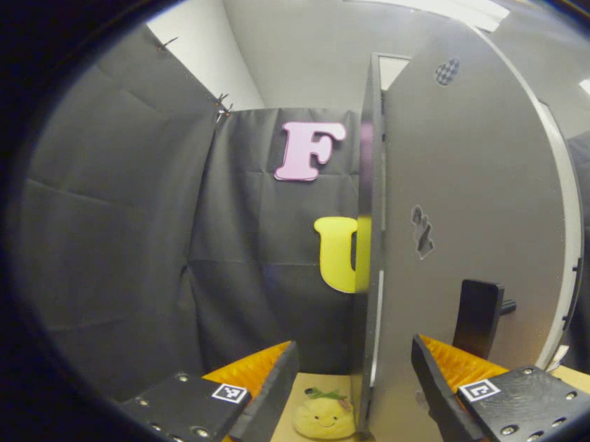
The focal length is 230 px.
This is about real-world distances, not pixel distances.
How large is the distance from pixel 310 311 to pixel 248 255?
359 millimetres

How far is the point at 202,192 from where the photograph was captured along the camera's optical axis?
3.155 feet

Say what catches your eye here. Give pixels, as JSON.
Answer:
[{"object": "plush toy", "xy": [323, 417]}]

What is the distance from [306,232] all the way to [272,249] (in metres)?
0.161

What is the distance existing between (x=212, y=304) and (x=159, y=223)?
42.8cm

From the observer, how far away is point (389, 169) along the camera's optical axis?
0.323 metres

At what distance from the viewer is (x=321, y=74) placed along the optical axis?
1749mm

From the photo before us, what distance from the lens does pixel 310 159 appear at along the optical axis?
950mm

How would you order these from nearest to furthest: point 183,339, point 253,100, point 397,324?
point 397,324 < point 183,339 < point 253,100

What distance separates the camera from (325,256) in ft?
2.811

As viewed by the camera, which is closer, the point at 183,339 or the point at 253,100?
the point at 183,339

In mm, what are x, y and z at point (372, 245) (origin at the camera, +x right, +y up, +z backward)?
(115, -42, -320)

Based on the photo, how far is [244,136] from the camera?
1.005 metres

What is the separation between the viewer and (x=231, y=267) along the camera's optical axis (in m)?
0.888

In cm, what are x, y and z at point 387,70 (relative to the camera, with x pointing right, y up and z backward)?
(17.0, 37.6, -35.2)

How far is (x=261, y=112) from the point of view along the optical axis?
3.376 ft

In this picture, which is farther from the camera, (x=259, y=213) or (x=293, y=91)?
(x=293, y=91)

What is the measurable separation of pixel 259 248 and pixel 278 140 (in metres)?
0.557
